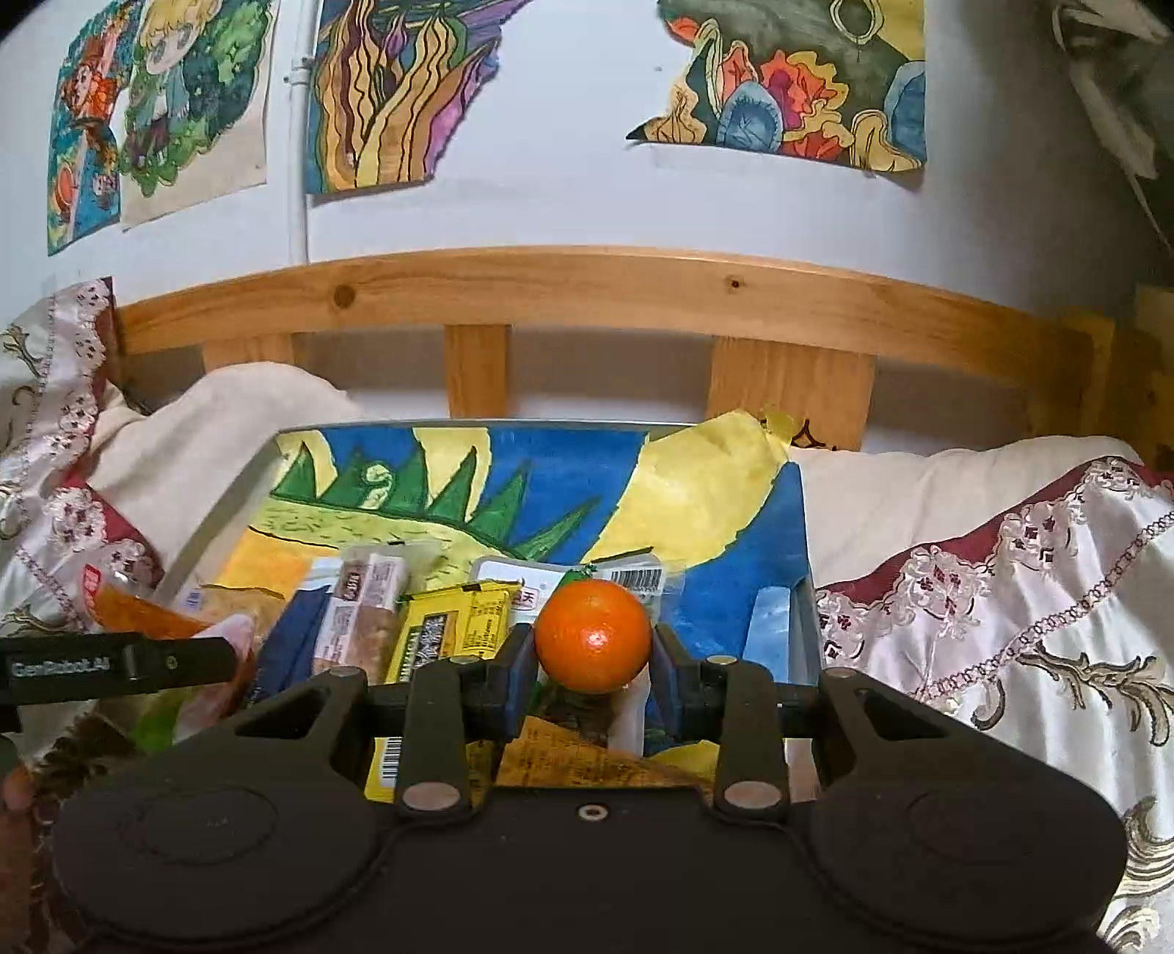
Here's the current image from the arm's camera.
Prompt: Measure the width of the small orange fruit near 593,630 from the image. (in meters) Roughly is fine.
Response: 0.03 m.

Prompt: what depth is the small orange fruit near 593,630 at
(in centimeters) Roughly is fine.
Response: 13 cm.

